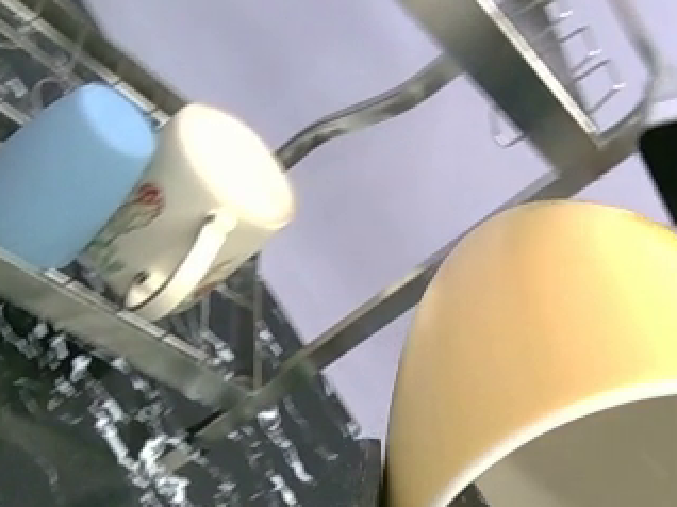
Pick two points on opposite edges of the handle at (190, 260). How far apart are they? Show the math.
Physical span ≈ 8.6 cm
Edge pixels: (136, 314), (233, 218)
Span in pixels = √((233 − 136)² + (314 − 218)²) = 136 px
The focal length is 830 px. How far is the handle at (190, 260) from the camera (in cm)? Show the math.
Distance = focal length × physical span / span in pixels = 830 × 8.6 / 136 = 52.5 cm
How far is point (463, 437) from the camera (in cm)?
10.8
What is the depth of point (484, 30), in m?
0.405
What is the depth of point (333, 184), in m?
0.827
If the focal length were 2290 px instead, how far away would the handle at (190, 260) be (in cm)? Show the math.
Distance = focal length × physical span / span in pixels = 2290 × 8.6 / 136 = 144.8 cm
